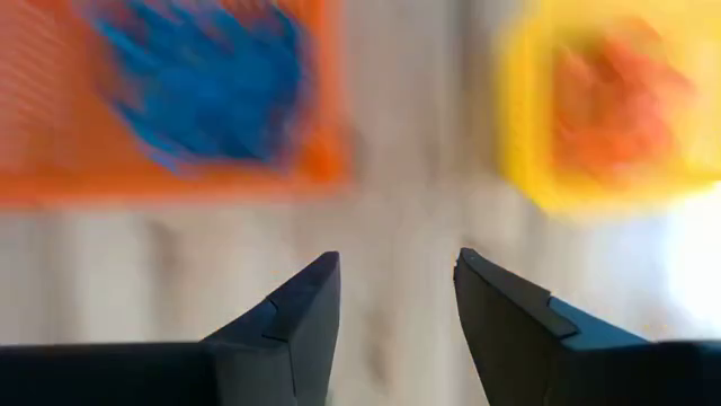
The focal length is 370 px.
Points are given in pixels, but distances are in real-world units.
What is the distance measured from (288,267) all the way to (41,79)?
0.500 feet

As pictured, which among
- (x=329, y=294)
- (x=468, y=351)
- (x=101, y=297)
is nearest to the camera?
(x=329, y=294)

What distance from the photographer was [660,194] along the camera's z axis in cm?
20.2

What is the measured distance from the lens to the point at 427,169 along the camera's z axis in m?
0.221

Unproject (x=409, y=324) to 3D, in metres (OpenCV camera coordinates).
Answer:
(0.026, 0.075, 0.227)

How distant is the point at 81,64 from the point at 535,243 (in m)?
0.278

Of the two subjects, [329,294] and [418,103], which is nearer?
[329,294]

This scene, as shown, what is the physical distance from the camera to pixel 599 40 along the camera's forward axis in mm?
212

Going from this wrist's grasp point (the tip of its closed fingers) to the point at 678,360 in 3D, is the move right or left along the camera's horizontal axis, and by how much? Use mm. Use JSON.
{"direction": "right", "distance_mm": 23}

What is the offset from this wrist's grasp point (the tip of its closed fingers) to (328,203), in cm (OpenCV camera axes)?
(-3.3, -1.9, 10.6)

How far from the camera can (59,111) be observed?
18.1cm

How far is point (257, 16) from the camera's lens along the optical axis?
18.4cm

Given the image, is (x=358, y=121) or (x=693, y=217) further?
(x=693, y=217)

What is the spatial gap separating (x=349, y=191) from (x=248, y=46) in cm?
9.3

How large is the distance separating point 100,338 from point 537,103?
26.5 cm

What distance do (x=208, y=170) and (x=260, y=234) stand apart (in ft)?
0.163

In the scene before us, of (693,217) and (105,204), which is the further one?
(693,217)

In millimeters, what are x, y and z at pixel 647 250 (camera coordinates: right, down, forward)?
(188, 32, 244)

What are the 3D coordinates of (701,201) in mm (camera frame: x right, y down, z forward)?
(227, -2, 246)

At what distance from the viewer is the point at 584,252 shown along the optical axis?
0.782 ft

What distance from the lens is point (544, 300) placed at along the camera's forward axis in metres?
0.073

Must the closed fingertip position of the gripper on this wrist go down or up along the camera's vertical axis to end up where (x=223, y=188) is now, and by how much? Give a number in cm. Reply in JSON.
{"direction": "up", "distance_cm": 2.6}

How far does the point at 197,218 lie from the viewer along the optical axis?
8.13 inches

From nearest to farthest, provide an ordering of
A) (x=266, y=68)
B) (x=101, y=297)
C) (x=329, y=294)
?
1. (x=329, y=294)
2. (x=266, y=68)
3. (x=101, y=297)

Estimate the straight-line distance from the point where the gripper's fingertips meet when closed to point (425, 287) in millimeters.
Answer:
125

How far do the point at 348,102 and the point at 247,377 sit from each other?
18.9cm

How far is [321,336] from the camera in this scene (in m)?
0.077
